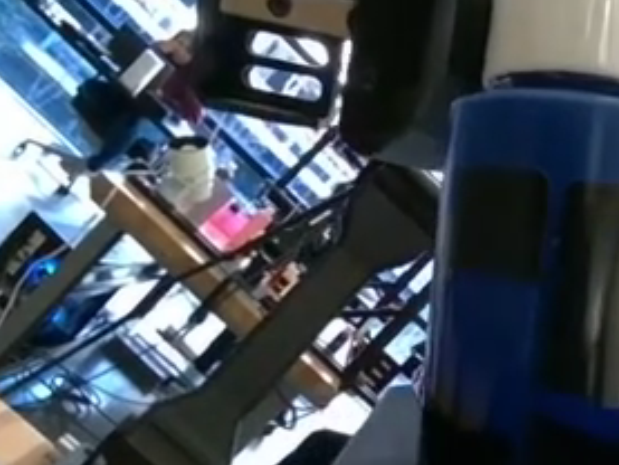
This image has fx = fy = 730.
Q1. Looking at this photo, is pixel [262, 338] or pixel [117, 164] farther from where the picture was taken?
A1. Pixel [117, 164].

Q2. In three-dimensional space, how far apart are pixel [5, 97] and pixel [224, 184]?
A2. 2.38 m.

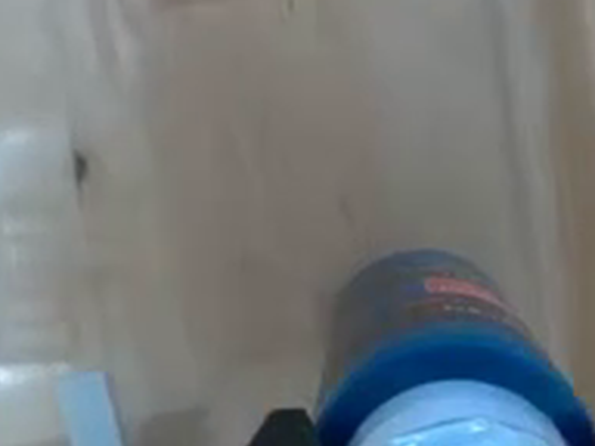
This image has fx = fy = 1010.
Q3. In three-dimensional space, how far apart are pixel [438, 367] and pixel [88, 274]?
A3. 0.10 m.

